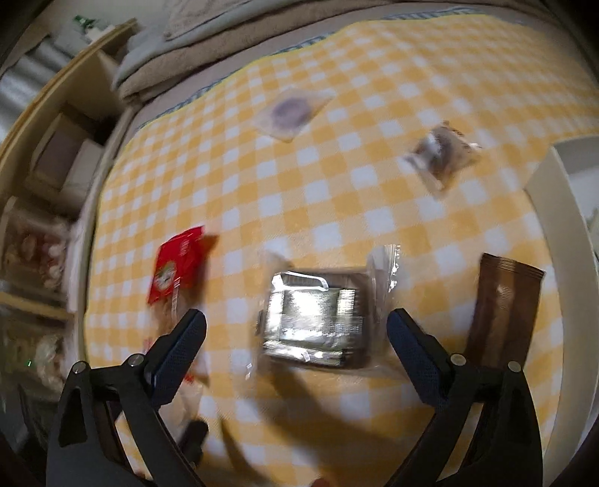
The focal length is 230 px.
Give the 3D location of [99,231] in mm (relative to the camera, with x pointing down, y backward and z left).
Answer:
(-25, -270, 309)

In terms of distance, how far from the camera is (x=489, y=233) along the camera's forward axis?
112mm

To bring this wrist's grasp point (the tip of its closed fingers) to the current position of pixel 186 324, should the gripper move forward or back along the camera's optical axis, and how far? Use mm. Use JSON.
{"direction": "back", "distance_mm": 39}

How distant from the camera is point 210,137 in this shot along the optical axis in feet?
0.817

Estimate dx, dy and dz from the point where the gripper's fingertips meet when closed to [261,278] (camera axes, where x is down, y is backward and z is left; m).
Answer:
(-0.013, -0.039, 0.025)

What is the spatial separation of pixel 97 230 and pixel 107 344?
0.184 meters

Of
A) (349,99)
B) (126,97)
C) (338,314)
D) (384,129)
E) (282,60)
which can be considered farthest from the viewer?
(126,97)

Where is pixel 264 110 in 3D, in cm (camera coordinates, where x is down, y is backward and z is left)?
(-15.3, -22.5, 3.2)

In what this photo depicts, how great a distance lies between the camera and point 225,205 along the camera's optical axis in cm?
20.5

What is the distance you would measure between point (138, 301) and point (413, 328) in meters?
0.258

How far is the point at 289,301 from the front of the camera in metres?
0.121

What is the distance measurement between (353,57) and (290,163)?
169mm

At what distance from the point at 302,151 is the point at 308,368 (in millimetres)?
170

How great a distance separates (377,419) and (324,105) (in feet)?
0.862

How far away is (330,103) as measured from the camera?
0.194 meters

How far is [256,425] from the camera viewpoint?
131mm

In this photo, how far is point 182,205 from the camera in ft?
0.754

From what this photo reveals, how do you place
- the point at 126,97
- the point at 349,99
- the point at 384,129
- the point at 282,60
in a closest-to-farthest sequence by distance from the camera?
the point at 384,129, the point at 349,99, the point at 282,60, the point at 126,97

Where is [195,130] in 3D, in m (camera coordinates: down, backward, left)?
(-0.160, -0.269, 0.134)

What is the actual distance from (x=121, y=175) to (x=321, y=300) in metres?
0.376

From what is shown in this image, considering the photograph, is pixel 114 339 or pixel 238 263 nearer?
pixel 238 263

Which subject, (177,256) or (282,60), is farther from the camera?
(282,60)

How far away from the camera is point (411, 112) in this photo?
0.511ft

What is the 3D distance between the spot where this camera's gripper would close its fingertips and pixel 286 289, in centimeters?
1.6

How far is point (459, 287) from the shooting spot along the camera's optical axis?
0.374ft

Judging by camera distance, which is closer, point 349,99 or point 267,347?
point 267,347

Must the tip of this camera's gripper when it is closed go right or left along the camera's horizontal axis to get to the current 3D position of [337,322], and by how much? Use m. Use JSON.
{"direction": "right", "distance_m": 0.020}
